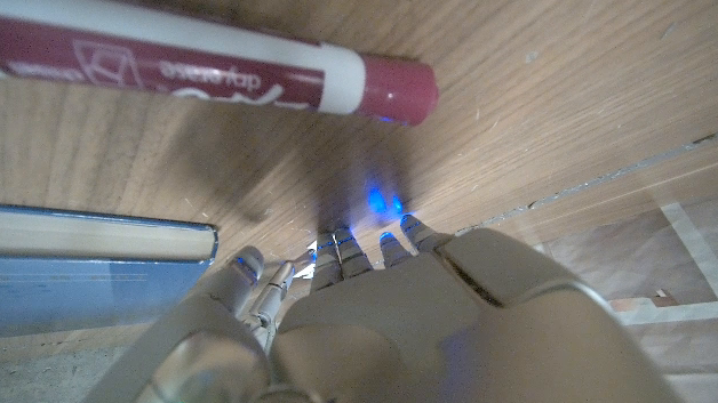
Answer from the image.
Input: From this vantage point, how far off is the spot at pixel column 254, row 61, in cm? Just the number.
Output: 5.1
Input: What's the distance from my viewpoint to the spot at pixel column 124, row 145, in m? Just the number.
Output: 0.078
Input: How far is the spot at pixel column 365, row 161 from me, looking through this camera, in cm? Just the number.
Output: 11.2
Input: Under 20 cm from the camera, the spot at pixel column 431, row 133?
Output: yes
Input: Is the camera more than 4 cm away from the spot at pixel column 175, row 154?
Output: yes
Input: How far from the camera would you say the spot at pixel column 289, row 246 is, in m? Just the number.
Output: 0.182
